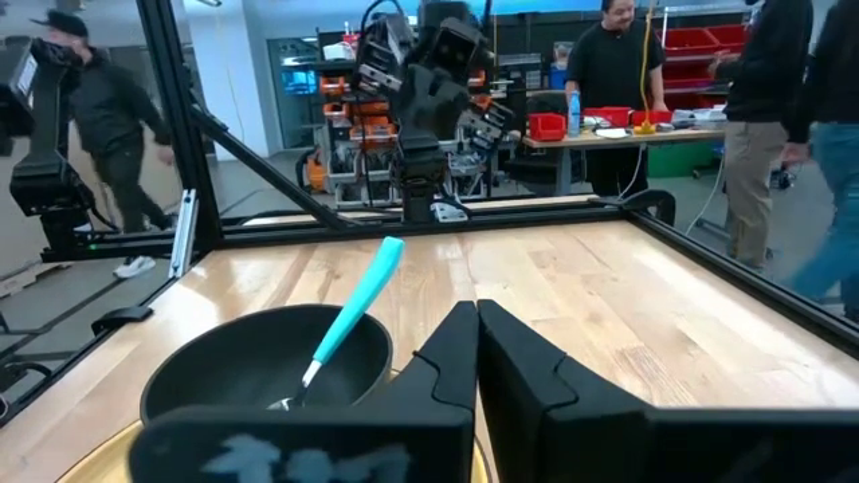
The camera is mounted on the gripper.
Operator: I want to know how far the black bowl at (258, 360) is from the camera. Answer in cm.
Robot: 32.5 centimetres
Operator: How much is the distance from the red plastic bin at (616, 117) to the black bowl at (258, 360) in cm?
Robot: 266.8 centimetres
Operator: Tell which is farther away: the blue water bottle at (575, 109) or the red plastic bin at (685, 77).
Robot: the red plastic bin
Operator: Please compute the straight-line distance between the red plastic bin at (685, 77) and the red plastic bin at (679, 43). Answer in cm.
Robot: 32.0 centimetres
